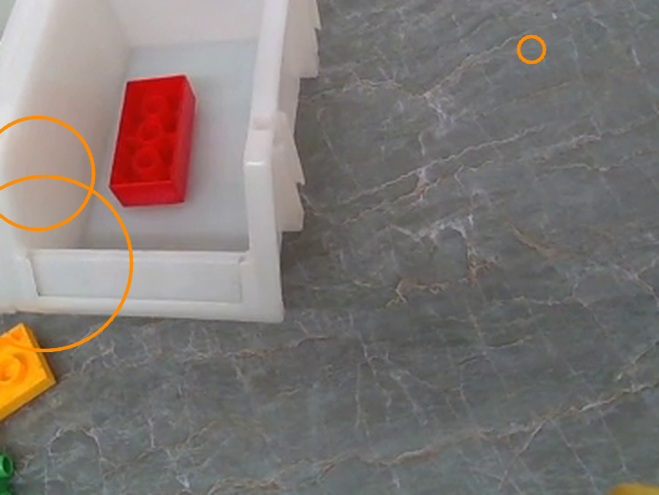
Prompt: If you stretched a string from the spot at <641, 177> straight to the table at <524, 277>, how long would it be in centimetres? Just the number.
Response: 6.8

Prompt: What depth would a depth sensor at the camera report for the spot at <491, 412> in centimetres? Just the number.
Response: 27.8

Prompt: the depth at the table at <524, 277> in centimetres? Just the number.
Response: 30.2

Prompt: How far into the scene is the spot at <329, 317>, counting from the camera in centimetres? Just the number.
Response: 30.5

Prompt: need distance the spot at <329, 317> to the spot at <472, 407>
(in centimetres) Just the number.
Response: 6.8

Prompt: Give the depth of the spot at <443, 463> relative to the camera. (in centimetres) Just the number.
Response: 27.1

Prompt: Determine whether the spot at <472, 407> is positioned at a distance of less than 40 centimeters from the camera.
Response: yes

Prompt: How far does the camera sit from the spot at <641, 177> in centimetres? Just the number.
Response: 31.6

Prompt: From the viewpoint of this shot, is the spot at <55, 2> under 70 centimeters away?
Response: yes

